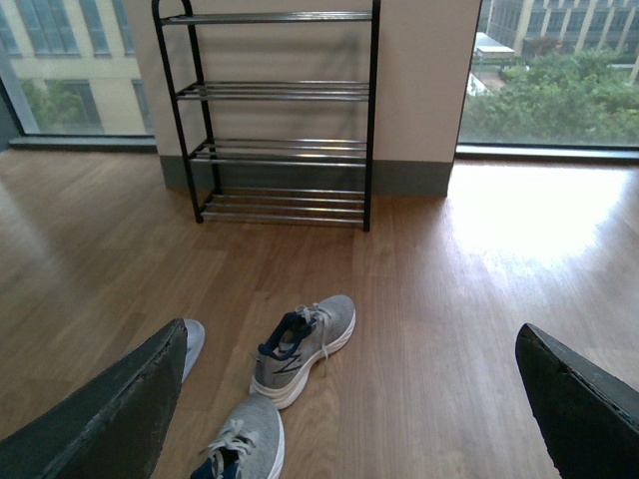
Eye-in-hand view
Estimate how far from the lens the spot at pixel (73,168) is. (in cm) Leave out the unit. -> 158.8
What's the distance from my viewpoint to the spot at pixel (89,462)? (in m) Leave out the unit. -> 0.063
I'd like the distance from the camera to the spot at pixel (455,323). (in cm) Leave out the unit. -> 81.7
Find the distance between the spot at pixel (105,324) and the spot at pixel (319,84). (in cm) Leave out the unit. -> 81.5
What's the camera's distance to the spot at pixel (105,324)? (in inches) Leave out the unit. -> 32.7
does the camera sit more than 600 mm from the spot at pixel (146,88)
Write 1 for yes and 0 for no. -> 1
